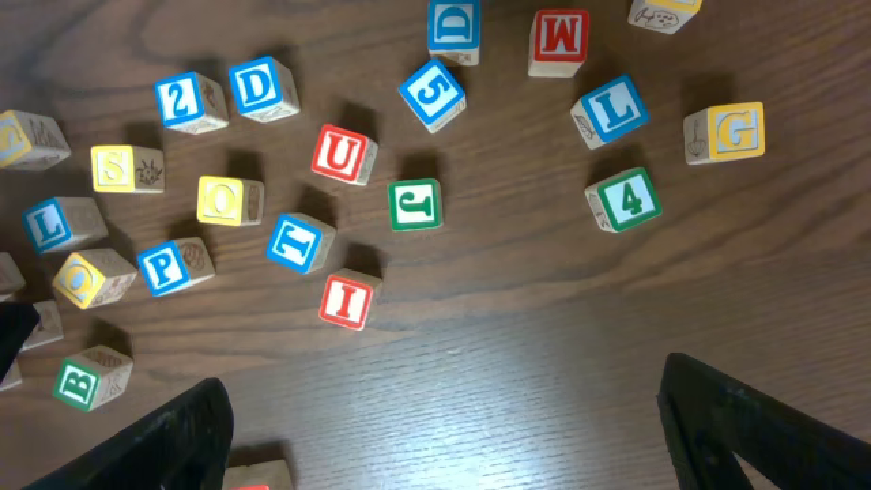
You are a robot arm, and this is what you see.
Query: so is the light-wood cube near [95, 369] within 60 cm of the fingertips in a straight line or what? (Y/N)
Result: Y
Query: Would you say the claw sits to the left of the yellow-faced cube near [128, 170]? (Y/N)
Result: N
